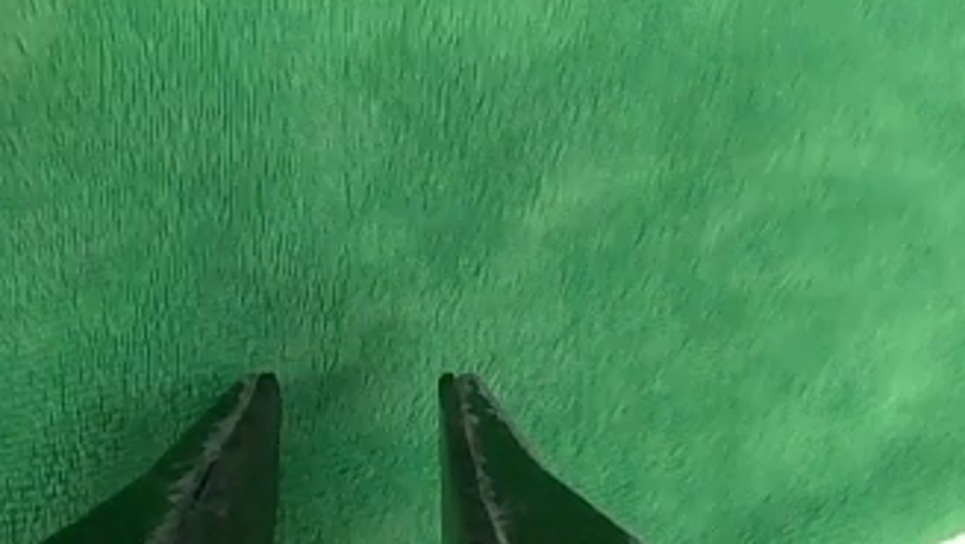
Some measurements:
left/right distance from the fingertips to the green towel at pixel x=795, y=63 right by 0.069 metres
How far must the jaws travel forward to reach the level of the green towel at pixel x=795, y=63? about 0.060 metres
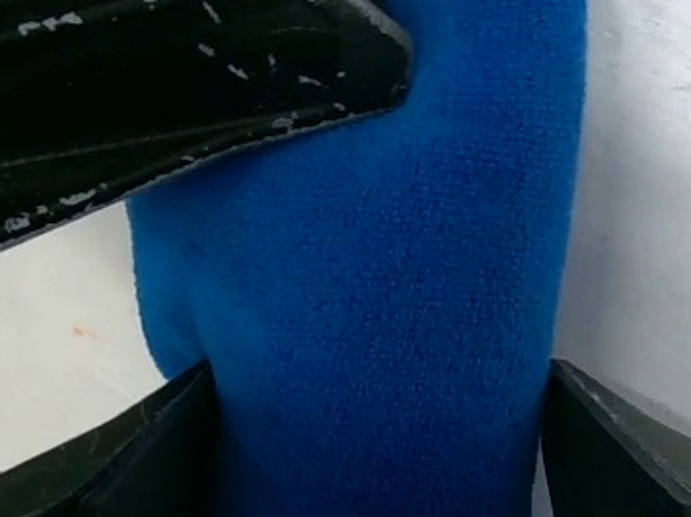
left/right distance from the fingertips to the blue cloth at pixel x=361, y=273 left by 0.003 metres
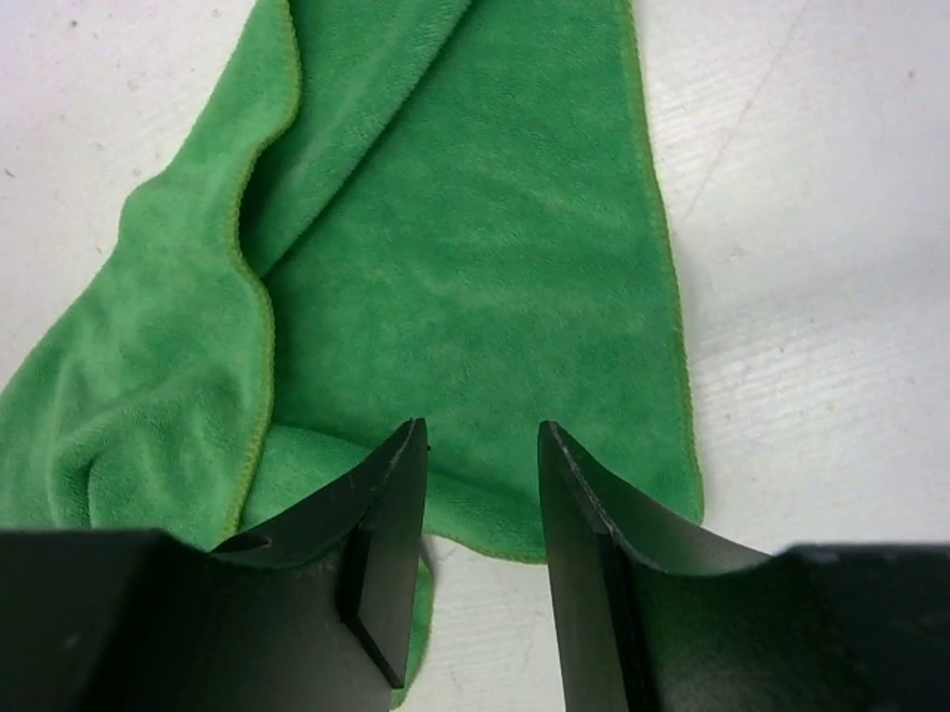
left/right distance from the fingertips to the green towel at pixel x=404, y=221 left by 0.031 metres
